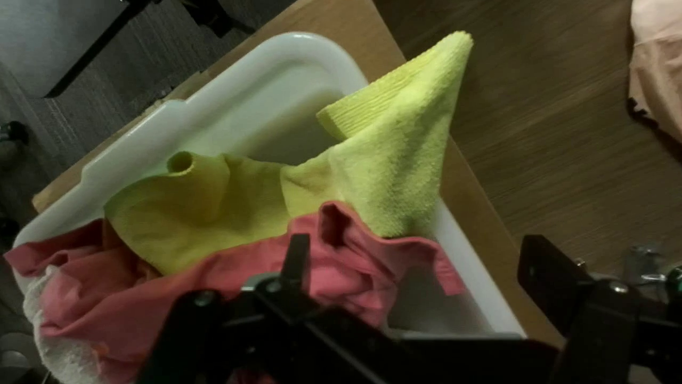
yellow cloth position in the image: 397,171
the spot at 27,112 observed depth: 152.7 centimetres.
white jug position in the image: No white jug visible.
